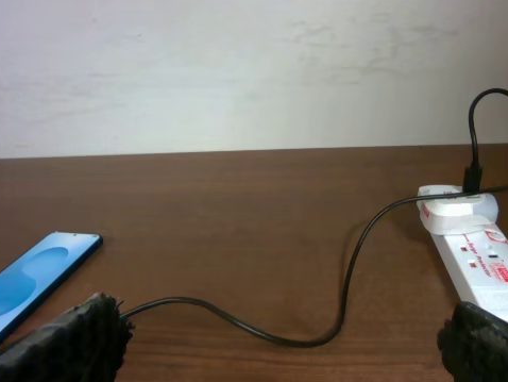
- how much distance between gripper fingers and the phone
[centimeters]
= 36
